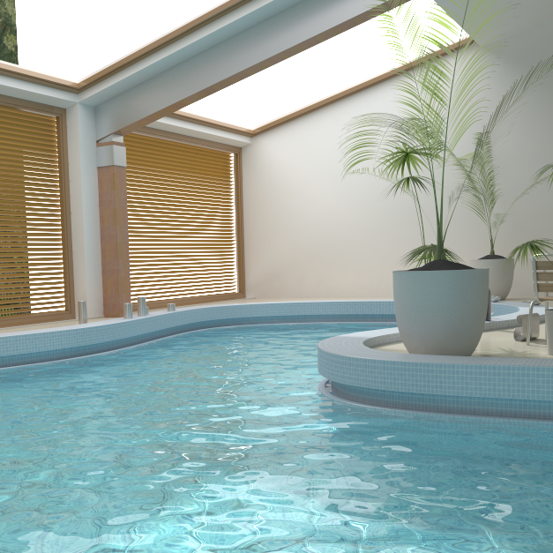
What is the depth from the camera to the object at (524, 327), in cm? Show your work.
Opposite edges: (526, 314), (526, 341)
Actual size across the line of sight ≈ 23.0 cm
Size in the image = 341 − 314 = 27 px
Focal length ≈ 780 px
Distance = focal length × actual size / size in the image = 780 × 23.0 / 27 = 664.4 cm
